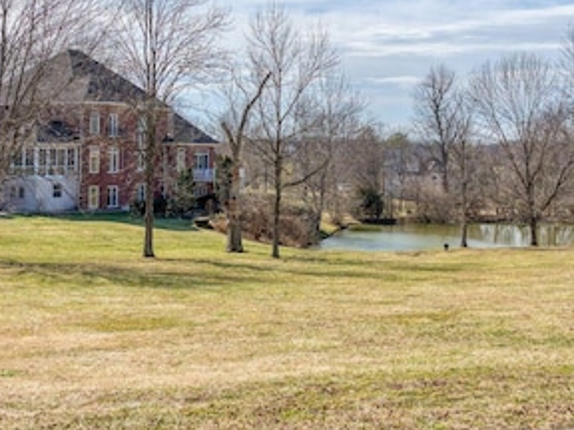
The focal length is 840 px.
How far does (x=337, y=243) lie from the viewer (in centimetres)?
4323

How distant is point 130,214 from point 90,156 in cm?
491

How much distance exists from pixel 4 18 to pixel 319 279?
35.6 ft

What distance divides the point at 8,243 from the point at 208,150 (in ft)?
89.4

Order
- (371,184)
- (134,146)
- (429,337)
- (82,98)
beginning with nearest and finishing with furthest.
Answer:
(429,337), (134,146), (82,98), (371,184)

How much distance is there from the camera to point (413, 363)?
937cm

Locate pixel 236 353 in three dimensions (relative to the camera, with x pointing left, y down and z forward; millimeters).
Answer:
(613, 1660, 10310)

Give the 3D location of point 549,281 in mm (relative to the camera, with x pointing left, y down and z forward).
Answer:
(-6642, 1669, 21433)

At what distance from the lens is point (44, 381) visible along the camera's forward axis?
27.9 ft

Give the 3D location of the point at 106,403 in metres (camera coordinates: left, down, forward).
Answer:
(1.48, 1.54, 7.05)

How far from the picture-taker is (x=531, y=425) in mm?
6282

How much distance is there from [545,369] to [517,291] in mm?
10445

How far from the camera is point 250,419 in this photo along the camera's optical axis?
6.43 metres

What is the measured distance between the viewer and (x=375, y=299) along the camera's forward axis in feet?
55.3

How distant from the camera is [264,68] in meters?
29.5

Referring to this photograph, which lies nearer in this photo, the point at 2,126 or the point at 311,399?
the point at 311,399

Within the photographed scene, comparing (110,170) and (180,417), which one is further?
(110,170)

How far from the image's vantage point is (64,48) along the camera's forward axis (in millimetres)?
23253

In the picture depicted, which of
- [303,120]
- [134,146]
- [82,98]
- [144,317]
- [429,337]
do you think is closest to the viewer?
[429,337]

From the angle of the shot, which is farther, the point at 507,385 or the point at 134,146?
the point at 134,146

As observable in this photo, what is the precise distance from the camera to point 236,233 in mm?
30558

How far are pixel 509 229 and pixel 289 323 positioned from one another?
141 feet

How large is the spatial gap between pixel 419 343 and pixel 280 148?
1933cm
